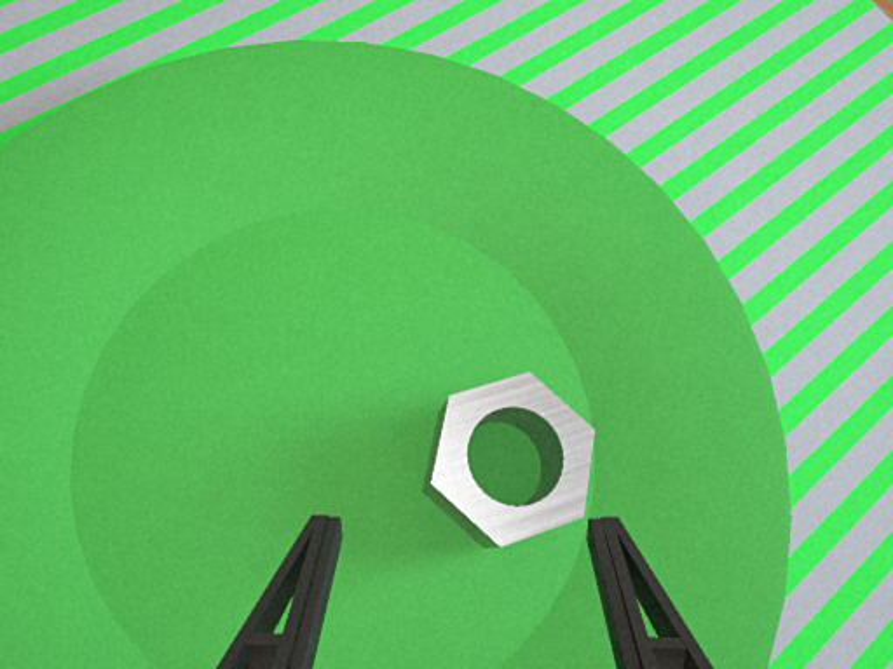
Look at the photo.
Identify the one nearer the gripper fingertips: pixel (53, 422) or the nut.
the nut

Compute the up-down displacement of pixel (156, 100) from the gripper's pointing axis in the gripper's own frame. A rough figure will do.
up 0.05 metres

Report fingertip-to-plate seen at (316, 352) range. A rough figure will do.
0.10 metres

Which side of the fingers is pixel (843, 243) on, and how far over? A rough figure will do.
right 0.13 metres

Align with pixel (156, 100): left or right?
left

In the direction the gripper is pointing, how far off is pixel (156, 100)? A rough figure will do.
0.13 metres

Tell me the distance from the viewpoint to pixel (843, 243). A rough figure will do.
0.24 metres

